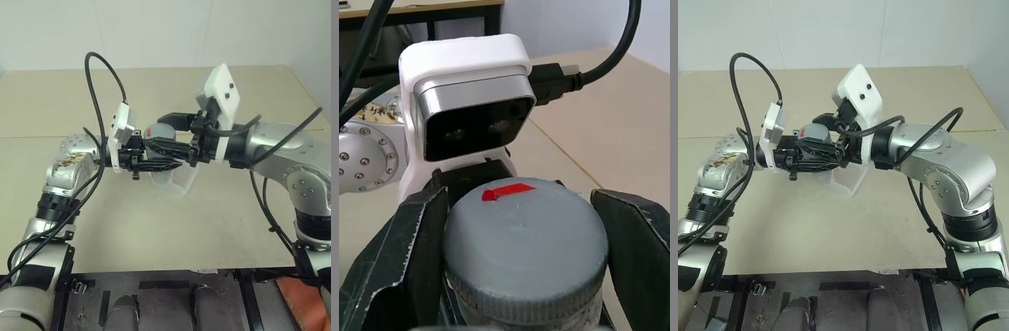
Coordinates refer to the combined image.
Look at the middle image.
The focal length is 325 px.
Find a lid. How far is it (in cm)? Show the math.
Location: (524, 234)
Endpoints: (444, 250), (607, 250)
Size in the image = 607 − 444 = 163 px
Physical size ≈ 4.4 cm
Distance from the camera = focal length × physical size ÷ size in the image = 325 × 4.4 ÷ 163 = 8.8 cm
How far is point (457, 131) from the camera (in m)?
0.124
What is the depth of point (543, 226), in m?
0.091
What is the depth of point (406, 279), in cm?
6.0
